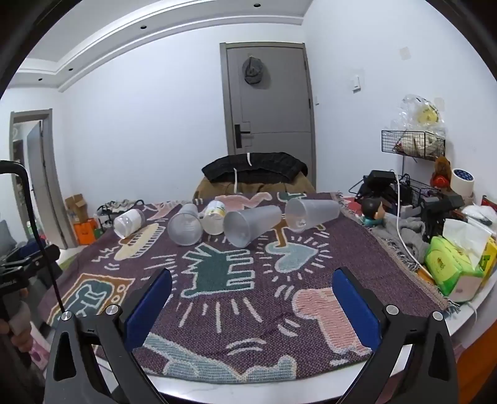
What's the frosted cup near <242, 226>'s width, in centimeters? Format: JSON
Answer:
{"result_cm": 6.7}
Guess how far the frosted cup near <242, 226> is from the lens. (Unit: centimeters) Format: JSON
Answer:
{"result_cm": 40.6}
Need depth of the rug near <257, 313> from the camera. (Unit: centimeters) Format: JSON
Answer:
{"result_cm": 25.0}
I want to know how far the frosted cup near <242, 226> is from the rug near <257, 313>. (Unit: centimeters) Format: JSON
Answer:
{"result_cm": 19.7}
